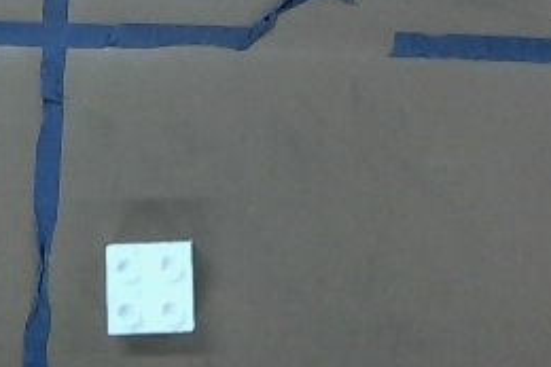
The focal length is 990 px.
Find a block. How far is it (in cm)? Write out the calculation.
Pixel: (151, 274)
Opposite edges: (150, 242), (150, 334)
Size in pixels = 334 − 242 = 92 px
Actual size ≈ 3.3 cm
Depth = focal length × actual size ÷ size in pixels = 990 × 3.3 ÷ 92 = 35.5 cm
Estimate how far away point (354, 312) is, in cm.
37.5
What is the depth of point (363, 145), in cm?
38.4
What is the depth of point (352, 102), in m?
0.386
